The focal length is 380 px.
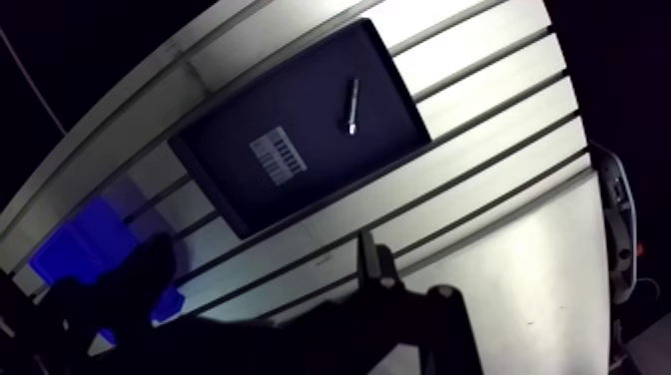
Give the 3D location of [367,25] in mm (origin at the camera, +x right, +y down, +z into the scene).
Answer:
(31, -145, 297)

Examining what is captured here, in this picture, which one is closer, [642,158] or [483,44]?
[483,44]

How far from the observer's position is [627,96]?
125.6 centimetres

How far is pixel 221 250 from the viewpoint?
1.371ft

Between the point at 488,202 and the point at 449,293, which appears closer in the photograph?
the point at 449,293

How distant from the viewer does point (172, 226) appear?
1.321 ft

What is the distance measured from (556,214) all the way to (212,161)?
389mm

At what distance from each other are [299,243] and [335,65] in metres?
0.20

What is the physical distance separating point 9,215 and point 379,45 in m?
0.52

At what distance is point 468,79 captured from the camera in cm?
33.7

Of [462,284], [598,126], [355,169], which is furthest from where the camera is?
[598,126]

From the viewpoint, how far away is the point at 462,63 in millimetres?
329

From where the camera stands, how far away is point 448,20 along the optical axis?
31.7 centimetres

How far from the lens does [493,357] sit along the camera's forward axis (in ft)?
1.70

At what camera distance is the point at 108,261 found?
0.34 metres

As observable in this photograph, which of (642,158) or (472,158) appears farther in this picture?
(642,158)

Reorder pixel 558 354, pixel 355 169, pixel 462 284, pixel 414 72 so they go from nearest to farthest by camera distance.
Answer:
pixel 414 72 → pixel 355 169 → pixel 462 284 → pixel 558 354

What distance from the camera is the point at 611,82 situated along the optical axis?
1230 millimetres

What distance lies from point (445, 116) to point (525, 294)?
277mm

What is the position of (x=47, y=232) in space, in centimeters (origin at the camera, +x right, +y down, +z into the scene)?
(-37.7, 4.7, 40.4)

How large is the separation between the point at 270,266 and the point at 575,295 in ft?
1.41

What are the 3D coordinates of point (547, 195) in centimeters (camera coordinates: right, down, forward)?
(25.2, -0.2, 39.5)

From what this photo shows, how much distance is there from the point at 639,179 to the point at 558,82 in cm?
169.1
